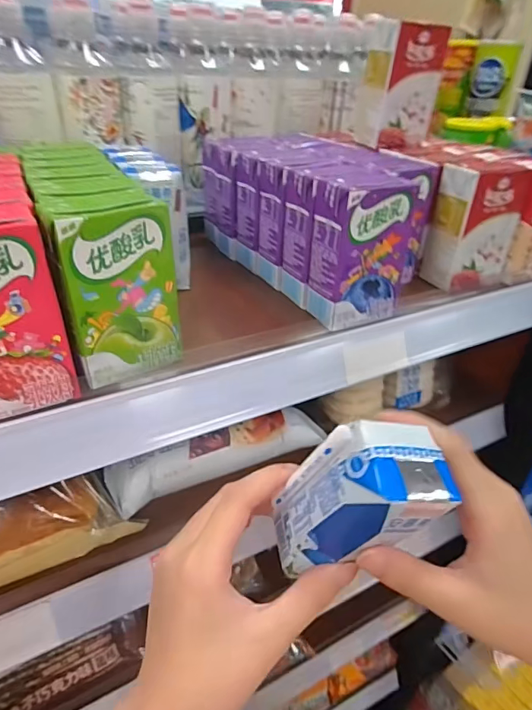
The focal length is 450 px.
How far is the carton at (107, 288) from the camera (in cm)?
27.5
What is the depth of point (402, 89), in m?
0.430
